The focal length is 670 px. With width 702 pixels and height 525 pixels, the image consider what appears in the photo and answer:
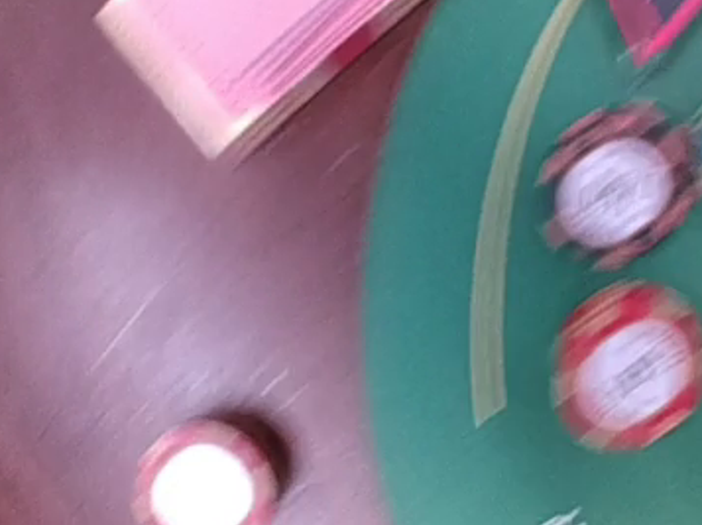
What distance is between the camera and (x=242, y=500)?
0.585 ft

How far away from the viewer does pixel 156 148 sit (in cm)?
20.5

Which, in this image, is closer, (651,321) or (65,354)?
(651,321)

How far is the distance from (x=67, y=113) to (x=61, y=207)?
0.103ft

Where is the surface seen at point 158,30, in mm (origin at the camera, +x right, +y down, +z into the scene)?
(-57, -65, 179)

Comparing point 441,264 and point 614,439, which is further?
point 441,264

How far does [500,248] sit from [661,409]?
6.5cm

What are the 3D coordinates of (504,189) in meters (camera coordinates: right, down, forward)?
(0.044, -0.021, 0.189)

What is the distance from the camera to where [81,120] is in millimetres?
209

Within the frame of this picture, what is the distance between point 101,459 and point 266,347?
70mm

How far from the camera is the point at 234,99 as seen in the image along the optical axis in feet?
0.588

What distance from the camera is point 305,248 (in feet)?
0.651

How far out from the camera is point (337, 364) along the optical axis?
19.6 cm

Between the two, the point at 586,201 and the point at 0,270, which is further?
the point at 0,270

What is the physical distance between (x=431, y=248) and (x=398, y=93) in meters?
0.047

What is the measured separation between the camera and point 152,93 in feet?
0.675

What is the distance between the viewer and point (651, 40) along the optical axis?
17.5 centimetres

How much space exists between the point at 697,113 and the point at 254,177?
0.138 meters

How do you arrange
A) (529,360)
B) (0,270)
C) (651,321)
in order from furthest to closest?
(0,270)
(529,360)
(651,321)

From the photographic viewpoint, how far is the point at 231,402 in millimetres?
200

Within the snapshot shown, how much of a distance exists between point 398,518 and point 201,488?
0.059 m

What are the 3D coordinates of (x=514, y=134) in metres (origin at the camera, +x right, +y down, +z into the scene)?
(0.047, -0.038, 0.189)

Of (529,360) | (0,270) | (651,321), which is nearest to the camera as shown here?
(651,321)
